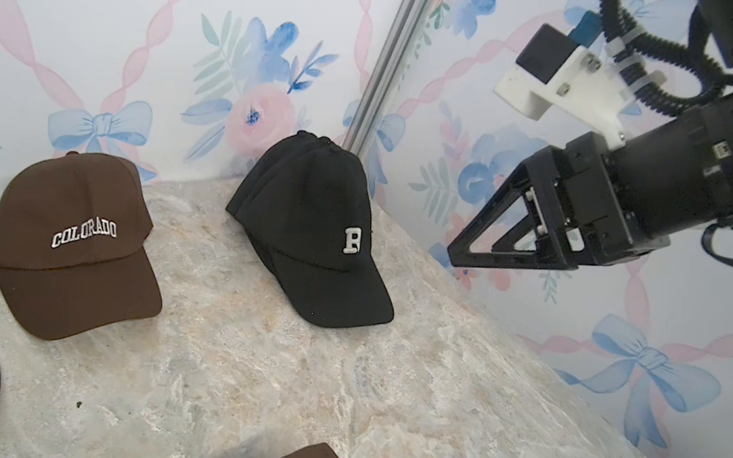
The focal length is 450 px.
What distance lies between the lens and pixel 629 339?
2.400 feet

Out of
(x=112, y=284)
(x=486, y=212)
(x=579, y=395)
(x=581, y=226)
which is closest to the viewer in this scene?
(x=581, y=226)

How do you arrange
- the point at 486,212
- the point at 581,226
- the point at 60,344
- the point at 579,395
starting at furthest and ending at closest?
the point at 579,395, the point at 60,344, the point at 486,212, the point at 581,226

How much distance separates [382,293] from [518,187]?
358 millimetres

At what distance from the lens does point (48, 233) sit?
42.0cm

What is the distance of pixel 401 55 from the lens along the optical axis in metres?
0.895

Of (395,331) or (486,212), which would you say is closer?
(486,212)

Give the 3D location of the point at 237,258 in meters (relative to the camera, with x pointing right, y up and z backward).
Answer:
(-0.176, -0.037, -0.602)

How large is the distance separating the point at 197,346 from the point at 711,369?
0.640m

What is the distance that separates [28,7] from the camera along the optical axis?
44.8cm

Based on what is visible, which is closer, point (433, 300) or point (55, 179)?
point (55, 179)

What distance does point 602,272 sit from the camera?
0.744 meters

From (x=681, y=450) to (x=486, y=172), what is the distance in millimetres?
448

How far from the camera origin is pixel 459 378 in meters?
0.621

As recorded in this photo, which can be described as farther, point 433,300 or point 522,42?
point 522,42

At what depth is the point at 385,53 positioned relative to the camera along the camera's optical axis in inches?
35.21

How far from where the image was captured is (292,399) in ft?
1.534

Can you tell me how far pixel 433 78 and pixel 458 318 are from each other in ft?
1.286

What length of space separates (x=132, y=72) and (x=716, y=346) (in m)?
0.803

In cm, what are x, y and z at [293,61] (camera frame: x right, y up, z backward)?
(-12.3, 24.6, -75.9)

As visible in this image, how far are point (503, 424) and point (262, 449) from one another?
0.319 meters

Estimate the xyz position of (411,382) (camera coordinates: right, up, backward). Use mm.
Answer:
(52, -179, -574)

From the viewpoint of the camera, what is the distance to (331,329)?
57.9 centimetres
